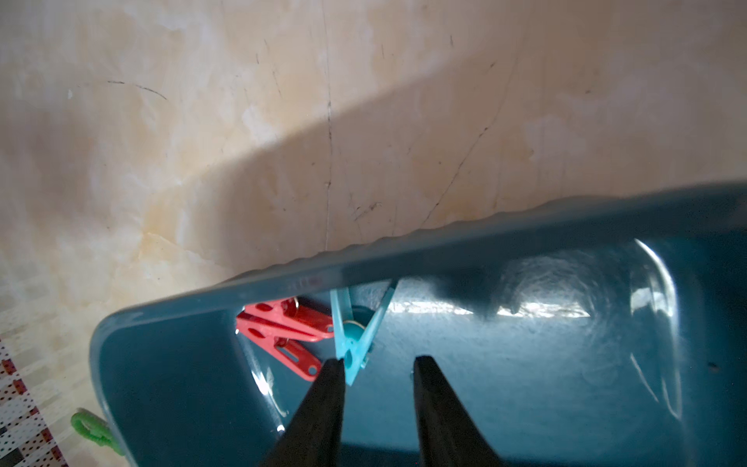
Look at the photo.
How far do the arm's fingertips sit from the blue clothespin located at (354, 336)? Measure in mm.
The blue clothespin located at (354, 336) is located 38 millimetres from the end effector's fingertips.
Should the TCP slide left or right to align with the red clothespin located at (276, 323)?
The red clothespin located at (276, 323) is positioned to the gripper's left.
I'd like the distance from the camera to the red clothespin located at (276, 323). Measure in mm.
From the look of it, the red clothespin located at (276, 323) is 144 millimetres from the camera.
